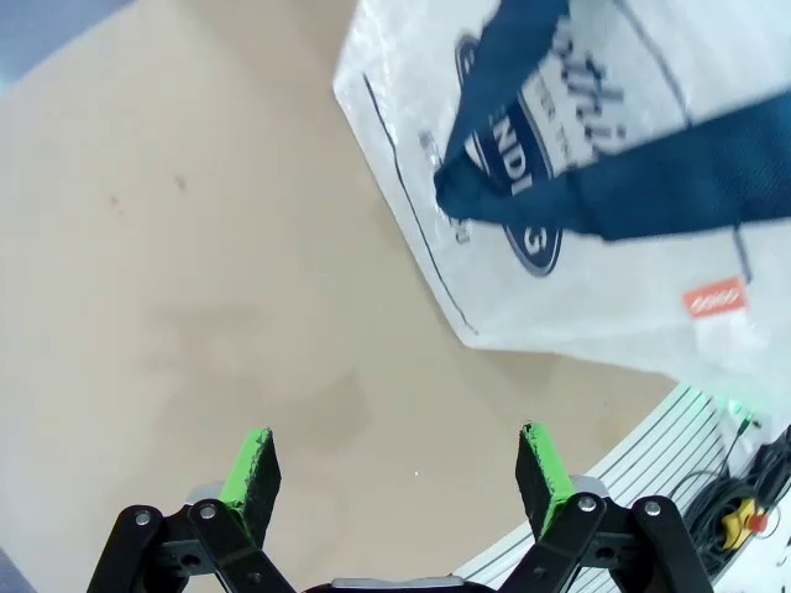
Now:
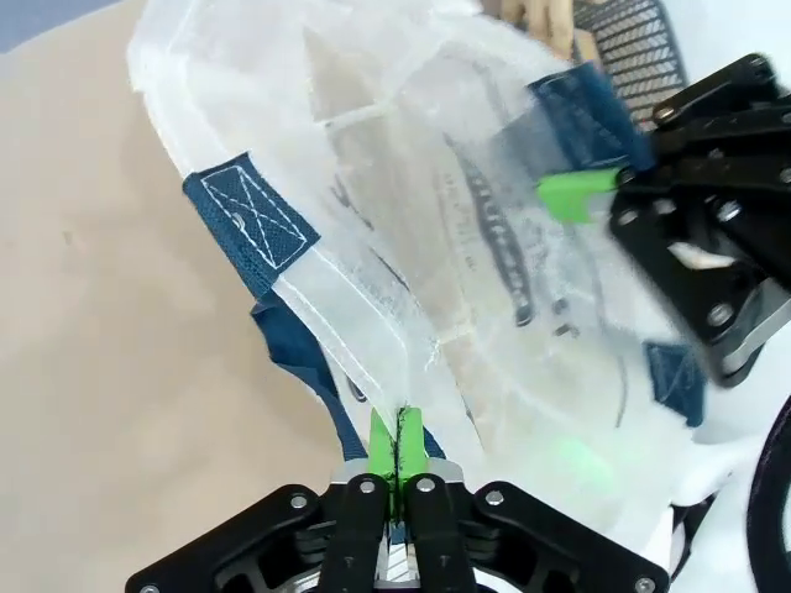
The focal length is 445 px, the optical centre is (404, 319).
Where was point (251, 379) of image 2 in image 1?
[398, 310]
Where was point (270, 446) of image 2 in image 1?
[425, 387]
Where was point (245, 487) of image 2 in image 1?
[401, 440]
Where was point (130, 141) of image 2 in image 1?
[237, 87]
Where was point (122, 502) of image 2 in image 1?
hidden
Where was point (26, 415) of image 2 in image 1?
[137, 384]
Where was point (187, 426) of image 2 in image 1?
[330, 373]
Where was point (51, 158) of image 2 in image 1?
[153, 113]
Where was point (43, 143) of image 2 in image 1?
[143, 101]
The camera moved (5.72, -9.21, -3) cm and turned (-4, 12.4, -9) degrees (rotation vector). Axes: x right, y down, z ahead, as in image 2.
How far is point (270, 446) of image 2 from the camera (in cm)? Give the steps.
Match in image 1: (425, 387)
Lens distortion: too large to triangulate
Depth by eye ≈ 39.1 cm
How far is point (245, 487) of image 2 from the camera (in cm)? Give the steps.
Match in image 1: (401, 440)
Lens distortion: too large to triangulate
Depth by eye ≈ 38.5 cm
